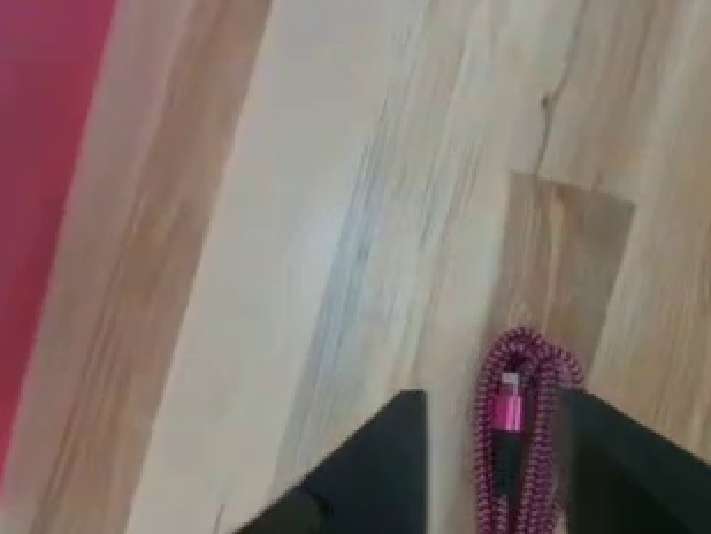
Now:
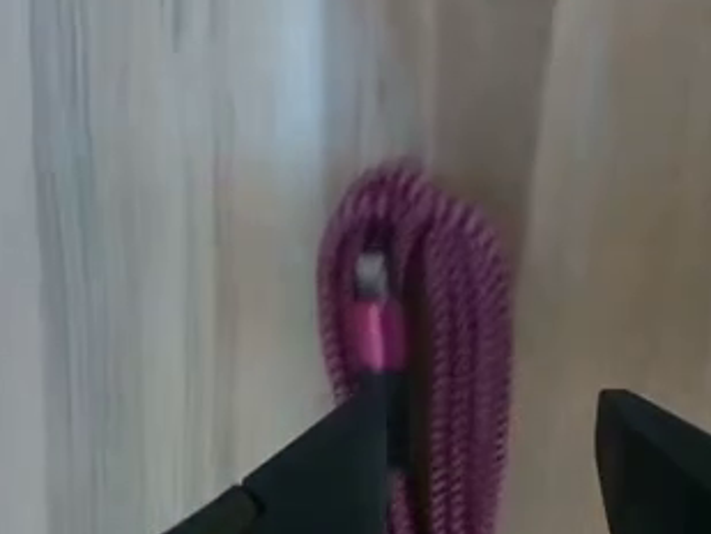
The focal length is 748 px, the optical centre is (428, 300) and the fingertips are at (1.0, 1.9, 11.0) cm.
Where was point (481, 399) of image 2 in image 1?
[556, 458]
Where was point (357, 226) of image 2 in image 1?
[504, 357]
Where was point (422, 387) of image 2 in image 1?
[527, 449]
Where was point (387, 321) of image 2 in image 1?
[516, 407]
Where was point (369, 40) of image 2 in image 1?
[521, 270]
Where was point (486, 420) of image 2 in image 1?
[558, 470]
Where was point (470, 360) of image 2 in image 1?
[555, 435]
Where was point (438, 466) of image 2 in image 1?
[526, 496]
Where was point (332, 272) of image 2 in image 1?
[486, 381]
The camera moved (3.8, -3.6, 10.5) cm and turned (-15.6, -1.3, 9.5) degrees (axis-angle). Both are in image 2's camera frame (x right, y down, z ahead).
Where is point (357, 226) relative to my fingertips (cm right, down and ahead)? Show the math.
In image 1: (504, 357)
Lens distortion: small
Corrected for the turn = (504, 357) rotated by (15.6, 1.3, -9.5) degrees = (514, 137)
Disparity in x = 514 - 357 = 157 px
Pixels from centre = 514 - 428 = 86 px
Depth = (focal length * move right - pixels from centre * move ahead) / disparity = (748 * 3.8 - 86 * 10.5) / 157 = (2842.4 - 903) / 157 = 1939.4 / 157 = 12.4 cm
Right of the camera = (x - centre x) * depth / focal length = (357 - 428) * 12.4 / 748 = -1.2 cm
Down from the camera = (y - centre y) * depth / focal length = (226 - 300) * 12.4 / 748 = -1.2 cm
Offset = (right, down, depth) - fingertips = (-1.2, -1.2, 12.4) - (1.0, 1.9, 11.0) = (-2.2, -3.1, 1.4) cm
Between the fingers? no
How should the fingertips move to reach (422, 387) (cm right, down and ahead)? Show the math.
In image 1: (527, 449)
Lens distortion: small
Corrected for the turn = (527, 449) rotated by (15.6, 1.3, -9.5) degrees = (549, 225)
Disparity in y = 225 - 387 = -162 px
Pixels from centre = 225 - 300 = -75 px
Depth = (focal length * move down - pixels from centre * move ahead) / disparity = (748 * (-3.6) - (-75) * 10.5) / (-162) = (-2692.8 - (-787.5)) / (-162) = -1905.3 / (-162) = 11.8 cm
Right of the camera = (x - centre x) * depth / focal length = (422 - 428) * 11.8 / 748 = -0.1 cm
Down from the camera = (y - centre y) * depth / focal length = (387 - 300) * 11.8 / 748 = 1.4 cm
Offset = (right, down, depth) - fingertips = (-0.1, 1.4, 11.8) - (1.0, 1.9, 11.0) = (-1.1, -0.5, 0.8) cm
Between the fingers? maybe
